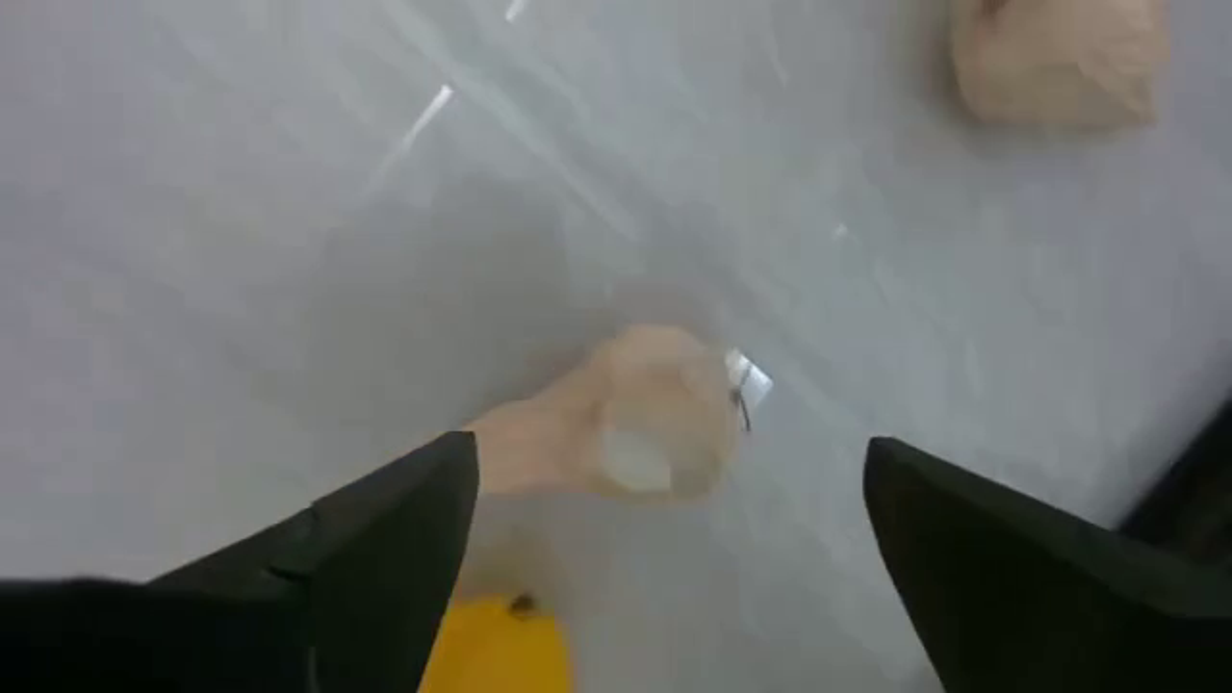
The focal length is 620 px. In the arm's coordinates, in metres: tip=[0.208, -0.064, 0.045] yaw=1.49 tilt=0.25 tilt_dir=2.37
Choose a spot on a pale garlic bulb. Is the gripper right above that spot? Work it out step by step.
Pale garlic bulb: at (636, 428)
Going straight down, the gripper lands at: (651, 419)
Gap right in the image: about -0.003 m
Gap up in the image: about -0.001 m
Image right, in the arm's axes = (cos(yaw), sin(yaw)) = (cos(1.49), sin(1.49)) = (0.081, 0.997)
Image up, in the arm's axes = (-sin(yaw), cos(yaw)) = (-0.997, 0.081)
Move = gap right * image right + gap up * image up = -0.003 * (0.081, 0.997) + (-0.001) * (-0.997, 0.081) = (0.001, -0.003) m
Target = tip + move = (0.208, -0.064) + (0.001, -0.003) = (0.209, -0.067) m
Length of the move = sqrt(0.001^2 + (-0.003)^2) = 0.003 m
Lined up (within 0.02 m)? 0.003 < 0.02, so yes
